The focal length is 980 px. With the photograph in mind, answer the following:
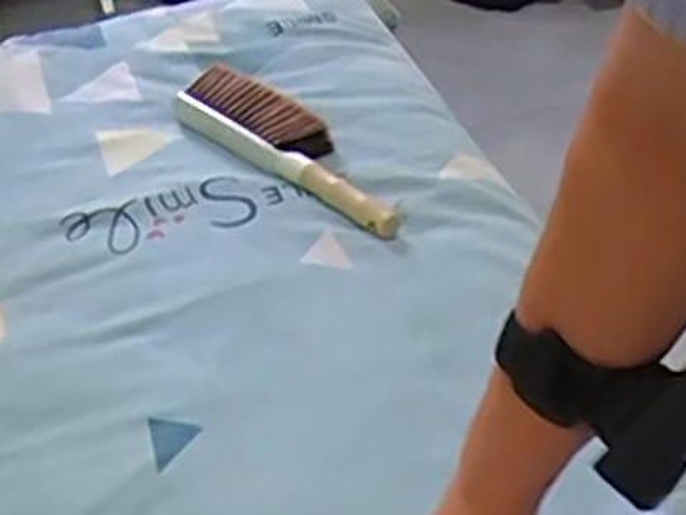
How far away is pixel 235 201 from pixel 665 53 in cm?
67.4

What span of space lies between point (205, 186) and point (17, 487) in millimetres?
382

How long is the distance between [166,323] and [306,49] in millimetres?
490

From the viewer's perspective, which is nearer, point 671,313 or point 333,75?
point 671,313

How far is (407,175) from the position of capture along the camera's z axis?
101.5 cm

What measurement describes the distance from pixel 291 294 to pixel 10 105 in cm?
53.6

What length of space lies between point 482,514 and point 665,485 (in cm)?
8.9

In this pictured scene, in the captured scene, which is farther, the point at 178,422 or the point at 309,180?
the point at 309,180

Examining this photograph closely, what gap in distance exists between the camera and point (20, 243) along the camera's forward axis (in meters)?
0.98

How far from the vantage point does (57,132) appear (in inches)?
45.85

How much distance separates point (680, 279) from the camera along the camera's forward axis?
16.21 inches

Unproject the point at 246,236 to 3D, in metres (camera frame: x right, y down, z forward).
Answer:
(-0.094, -0.020, 0.963)

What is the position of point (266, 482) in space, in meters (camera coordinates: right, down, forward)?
(-0.057, 0.167, 0.731)

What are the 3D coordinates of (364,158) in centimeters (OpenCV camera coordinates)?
(2.3, -10.5, 104.8)

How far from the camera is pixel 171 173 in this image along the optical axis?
105.7cm

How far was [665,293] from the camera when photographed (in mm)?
414

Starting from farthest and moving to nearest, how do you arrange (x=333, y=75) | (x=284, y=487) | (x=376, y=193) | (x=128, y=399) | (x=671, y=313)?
(x=333, y=75), (x=376, y=193), (x=128, y=399), (x=284, y=487), (x=671, y=313)

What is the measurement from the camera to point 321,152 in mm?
1061

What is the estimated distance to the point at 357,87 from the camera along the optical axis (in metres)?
1.18

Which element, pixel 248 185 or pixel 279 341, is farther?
pixel 248 185

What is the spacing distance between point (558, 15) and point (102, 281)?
2.02 meters

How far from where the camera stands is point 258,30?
50.70 inches

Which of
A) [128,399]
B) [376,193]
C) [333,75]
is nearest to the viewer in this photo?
[128,399]
